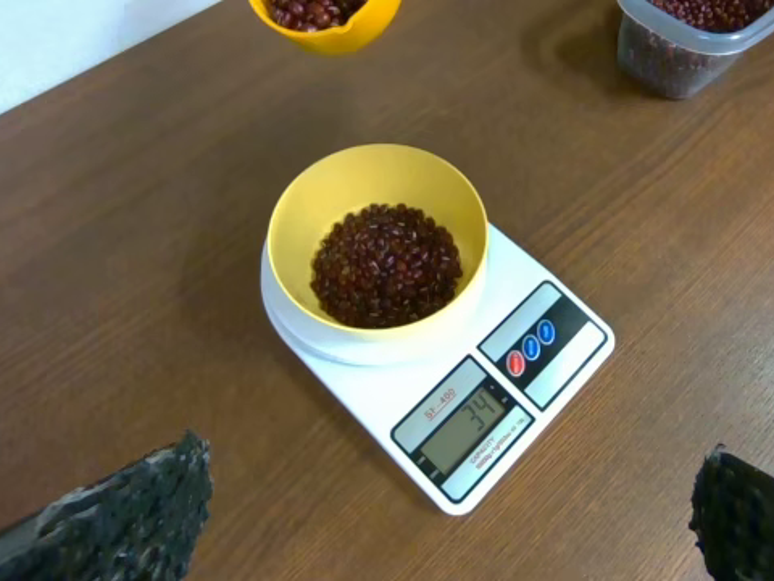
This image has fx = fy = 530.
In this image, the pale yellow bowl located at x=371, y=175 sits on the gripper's left.
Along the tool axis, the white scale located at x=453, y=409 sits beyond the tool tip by 17.6 centimeters.
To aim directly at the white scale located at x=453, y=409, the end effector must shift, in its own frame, down.
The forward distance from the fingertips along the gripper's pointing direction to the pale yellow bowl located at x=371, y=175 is 25.0 centimeters.
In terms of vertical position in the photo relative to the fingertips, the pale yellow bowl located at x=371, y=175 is further up.
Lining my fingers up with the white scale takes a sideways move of 0.3 centimeters to the left.
